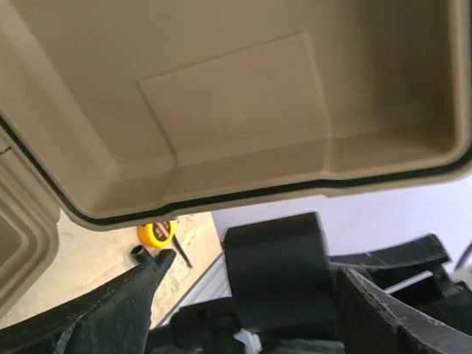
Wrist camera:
<question>How far from the camera would you say the tan case at column 126, row 112 is in metres?</question>
<answer>about 0.211 m</answer>
<question>Should the TCP slide left or right to align with the tan case at column 126, row 112?</question>
<answer>left</answer>
<question>Forward distance along the approach axis, fingertips to the yellow tape measure at column 156, row 233 in metres?</question>
<answer>about 0.248 m</answer>
